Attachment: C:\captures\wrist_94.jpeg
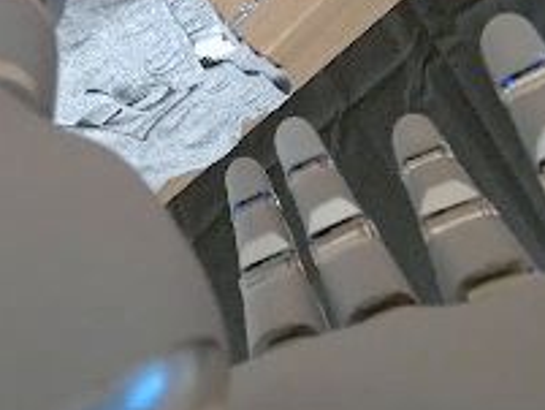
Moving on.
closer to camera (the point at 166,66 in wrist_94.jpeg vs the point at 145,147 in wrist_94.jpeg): the point at 166,66 in wrist_94.jpeg
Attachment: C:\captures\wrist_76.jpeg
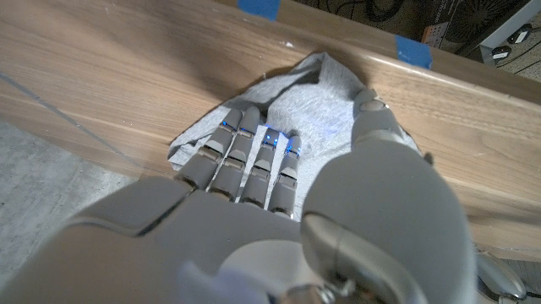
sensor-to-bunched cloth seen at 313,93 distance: 14.2 cm
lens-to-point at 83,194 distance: 63.4 cm
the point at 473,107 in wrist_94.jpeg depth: 58.7 cm
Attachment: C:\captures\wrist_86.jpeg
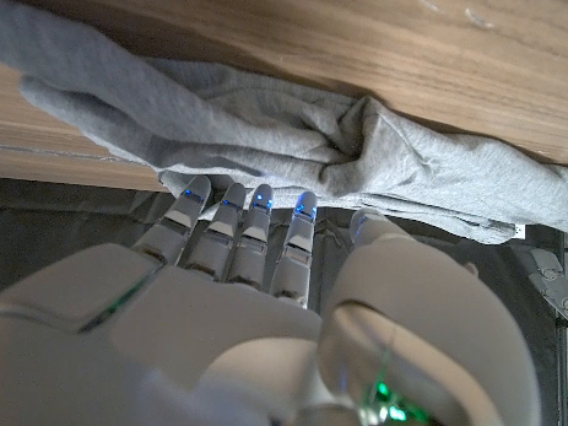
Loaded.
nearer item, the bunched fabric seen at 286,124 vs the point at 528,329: the bunched fabric seen at 286,124
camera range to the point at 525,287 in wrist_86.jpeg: 87.0 cm
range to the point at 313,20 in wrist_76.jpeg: 11.6 cm
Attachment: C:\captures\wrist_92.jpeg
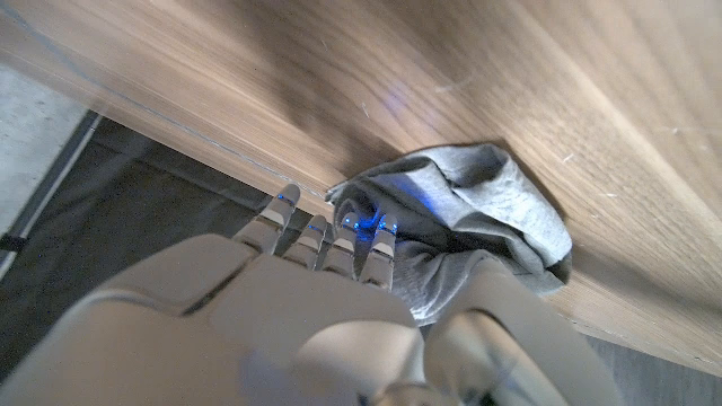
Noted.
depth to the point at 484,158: 13.2 cm
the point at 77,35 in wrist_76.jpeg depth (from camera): 14.9 cm
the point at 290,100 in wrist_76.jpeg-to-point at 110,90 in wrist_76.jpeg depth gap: 5.5 cm
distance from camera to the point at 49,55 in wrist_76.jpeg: 17.9 cm
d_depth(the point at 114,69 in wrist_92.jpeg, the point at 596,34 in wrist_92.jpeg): 17.8 cm
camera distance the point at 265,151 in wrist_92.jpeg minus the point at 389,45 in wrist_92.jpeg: 20.5 cm
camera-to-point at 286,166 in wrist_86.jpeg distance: 12.5 cm
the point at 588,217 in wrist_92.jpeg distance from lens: 16.6 cm
